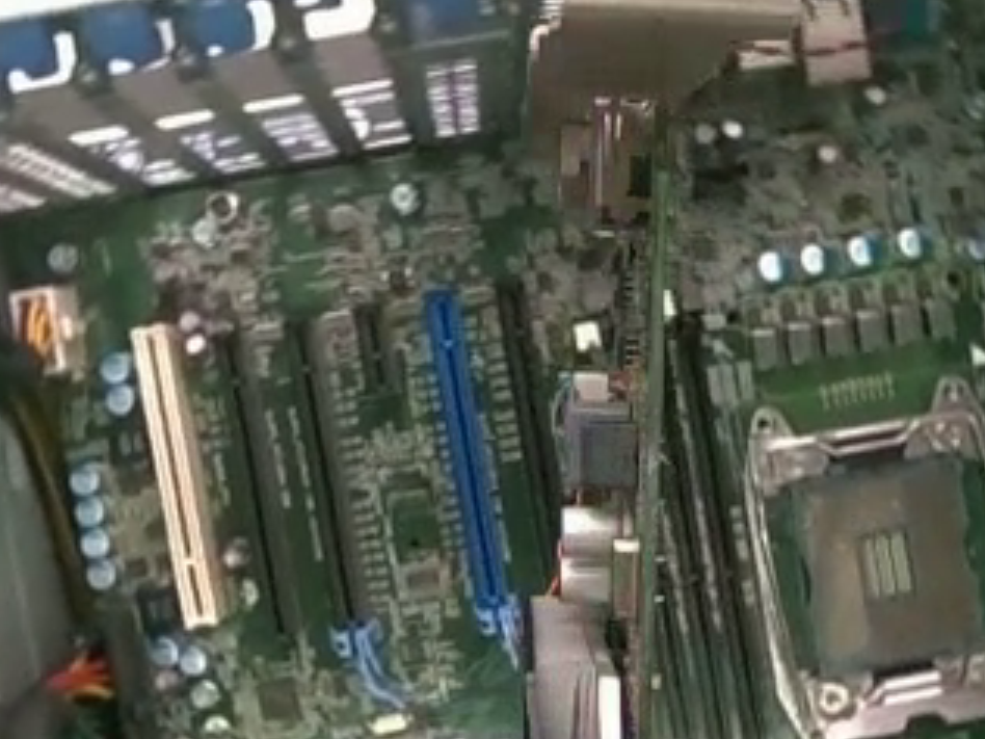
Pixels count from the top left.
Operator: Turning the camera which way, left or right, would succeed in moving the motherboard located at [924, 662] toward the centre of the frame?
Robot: right
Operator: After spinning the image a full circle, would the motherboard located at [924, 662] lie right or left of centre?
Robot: right
